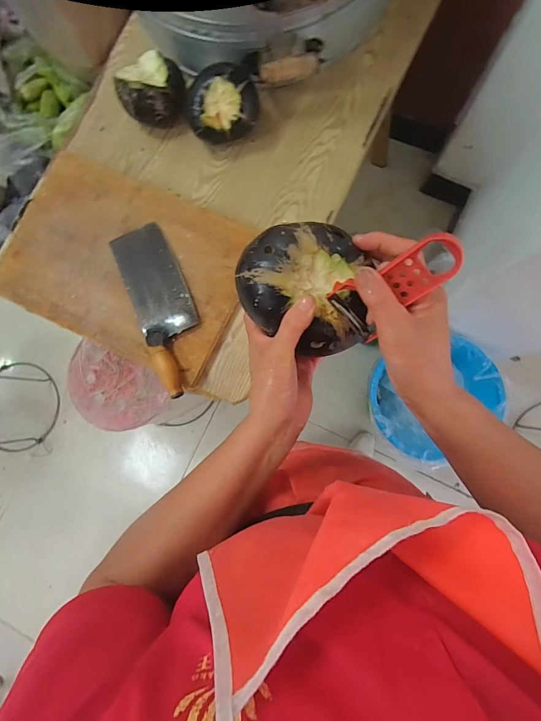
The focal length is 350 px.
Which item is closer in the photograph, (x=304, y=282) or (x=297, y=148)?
(x=304, y=282)

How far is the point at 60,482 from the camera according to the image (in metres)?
1.420

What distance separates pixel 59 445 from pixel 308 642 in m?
1.513

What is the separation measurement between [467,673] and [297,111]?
0.841 m

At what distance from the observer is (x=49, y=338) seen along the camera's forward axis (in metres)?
1.448

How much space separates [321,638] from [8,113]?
2007 millimetres

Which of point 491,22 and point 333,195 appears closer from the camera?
point 333,195

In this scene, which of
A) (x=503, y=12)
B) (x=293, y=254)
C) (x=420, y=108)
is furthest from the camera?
(x=420, y=108)

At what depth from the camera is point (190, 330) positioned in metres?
0.638

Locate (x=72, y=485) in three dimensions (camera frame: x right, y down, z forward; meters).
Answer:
(-0.806, 0.508, 1.417)

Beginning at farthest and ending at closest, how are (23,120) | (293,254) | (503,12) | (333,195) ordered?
(23,120) → (503,12) → (333,195) → (293,254)

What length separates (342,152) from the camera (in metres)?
0.678

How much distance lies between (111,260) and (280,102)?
0.466m

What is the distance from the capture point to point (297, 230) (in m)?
0.298

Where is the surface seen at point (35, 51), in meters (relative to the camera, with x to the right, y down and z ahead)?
(-1.008, -1.323, 1.491)

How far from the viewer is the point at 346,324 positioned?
11.98 inches

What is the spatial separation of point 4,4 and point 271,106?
158.2 cm

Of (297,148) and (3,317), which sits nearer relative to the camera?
(297,148)

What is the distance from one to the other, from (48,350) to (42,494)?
1.925 ft

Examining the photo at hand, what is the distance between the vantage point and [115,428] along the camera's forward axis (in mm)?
948

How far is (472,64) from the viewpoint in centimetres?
108.9

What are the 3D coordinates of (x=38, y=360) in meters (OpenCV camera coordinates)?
(-0.957, 0.001, 1.438)

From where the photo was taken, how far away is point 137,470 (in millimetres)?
1351
